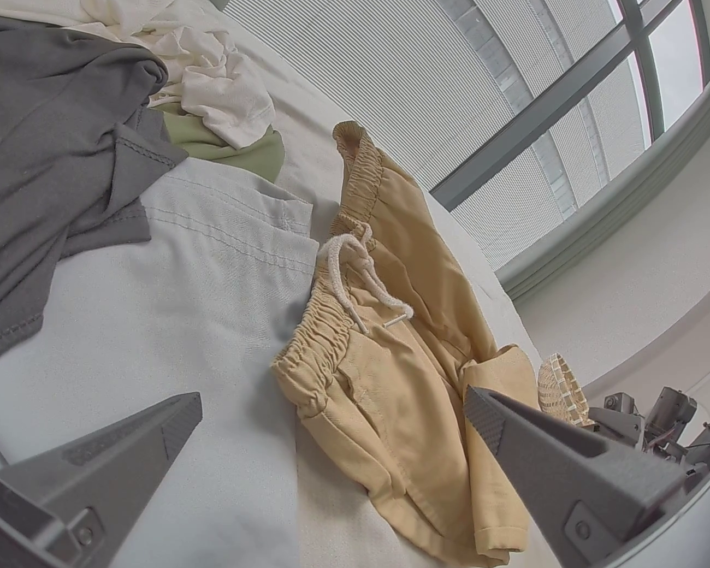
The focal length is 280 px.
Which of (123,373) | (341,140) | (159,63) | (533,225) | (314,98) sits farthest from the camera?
(533,225)

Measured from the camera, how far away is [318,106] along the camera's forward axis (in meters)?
0.592

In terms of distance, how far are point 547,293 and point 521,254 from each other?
16.68 inches

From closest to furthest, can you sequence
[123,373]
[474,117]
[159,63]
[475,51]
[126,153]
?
[123,373], [126,153], [159,63], [475,51], [474,117]

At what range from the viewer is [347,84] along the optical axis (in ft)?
3.332

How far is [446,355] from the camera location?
282mm

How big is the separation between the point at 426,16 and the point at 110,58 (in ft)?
4.203

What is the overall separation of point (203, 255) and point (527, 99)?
1698 mm

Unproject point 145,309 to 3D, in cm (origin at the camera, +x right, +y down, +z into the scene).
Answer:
(-7.7, 1.1, 8.8)

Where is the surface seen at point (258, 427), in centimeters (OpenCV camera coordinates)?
(-4.1, 6.4, 11.3)

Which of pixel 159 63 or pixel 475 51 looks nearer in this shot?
pixel 159 63

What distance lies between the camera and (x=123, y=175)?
0.095 metres

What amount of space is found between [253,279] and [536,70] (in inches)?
66.24

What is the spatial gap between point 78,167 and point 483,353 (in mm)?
360

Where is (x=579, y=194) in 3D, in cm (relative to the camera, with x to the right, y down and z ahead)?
(147.1, -53.6, 151.6)

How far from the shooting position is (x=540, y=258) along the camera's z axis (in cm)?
166.8

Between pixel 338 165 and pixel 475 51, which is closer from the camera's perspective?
pixel 338 165

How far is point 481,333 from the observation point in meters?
0.296

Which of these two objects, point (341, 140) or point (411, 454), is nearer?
point (411, 454)

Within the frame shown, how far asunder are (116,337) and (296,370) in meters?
0.073

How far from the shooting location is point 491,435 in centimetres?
8.5

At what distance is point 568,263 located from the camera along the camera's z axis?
5.777 feet

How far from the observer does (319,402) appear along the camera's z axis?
0.123m
